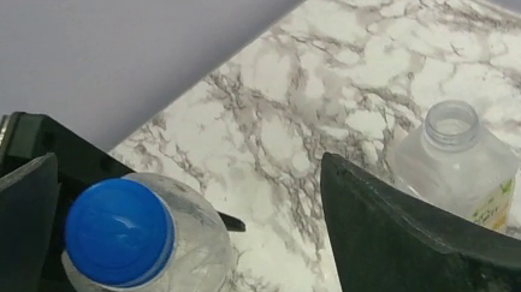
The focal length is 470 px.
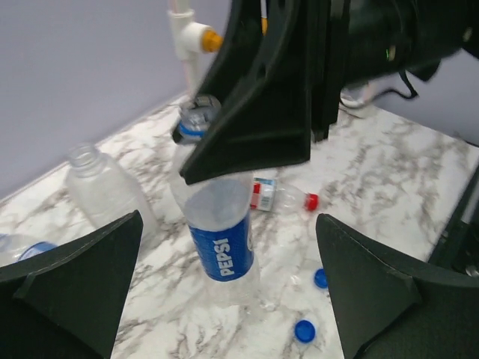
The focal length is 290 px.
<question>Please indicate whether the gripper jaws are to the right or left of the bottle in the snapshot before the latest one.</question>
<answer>right</answer>
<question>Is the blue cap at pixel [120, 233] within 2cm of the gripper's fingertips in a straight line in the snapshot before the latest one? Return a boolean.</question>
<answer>false</answer>
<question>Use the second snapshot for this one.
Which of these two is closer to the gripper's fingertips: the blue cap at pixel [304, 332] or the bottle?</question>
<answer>the bottle</answer>
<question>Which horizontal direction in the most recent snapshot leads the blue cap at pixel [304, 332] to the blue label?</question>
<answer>left</answer>
